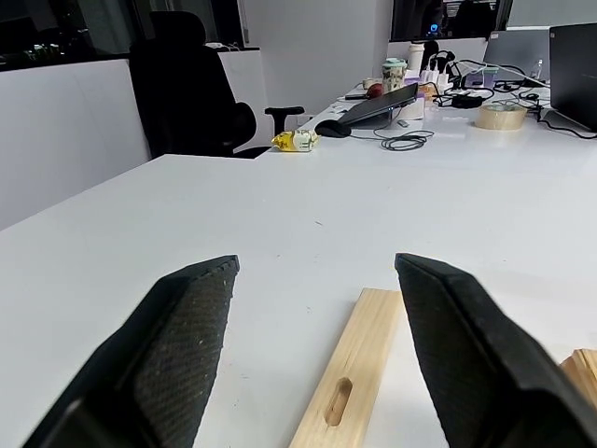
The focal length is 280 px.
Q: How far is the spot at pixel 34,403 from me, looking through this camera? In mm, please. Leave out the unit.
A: 190
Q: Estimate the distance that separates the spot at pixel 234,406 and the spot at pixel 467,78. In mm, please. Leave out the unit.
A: 1506
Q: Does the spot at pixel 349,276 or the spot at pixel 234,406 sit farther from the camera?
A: spot at pixel 349,276
